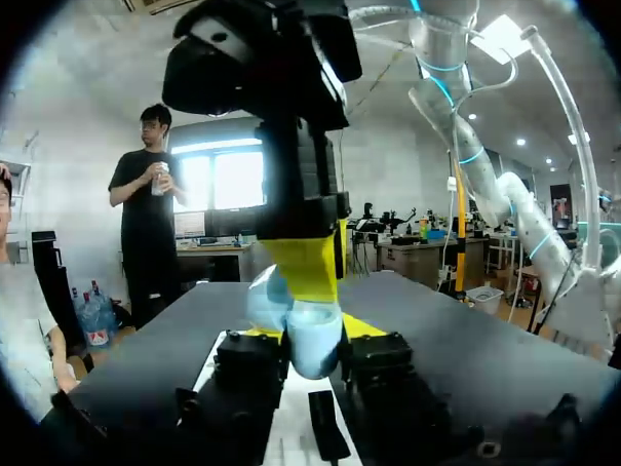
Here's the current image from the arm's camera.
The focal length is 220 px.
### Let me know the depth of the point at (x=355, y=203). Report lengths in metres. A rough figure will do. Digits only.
2.8

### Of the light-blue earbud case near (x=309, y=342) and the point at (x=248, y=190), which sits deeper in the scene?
point at (x=248, y=190)

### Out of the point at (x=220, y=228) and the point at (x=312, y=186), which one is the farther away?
point at (x=220, y=228)

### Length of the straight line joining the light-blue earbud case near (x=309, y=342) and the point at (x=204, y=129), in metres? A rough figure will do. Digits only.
3.3

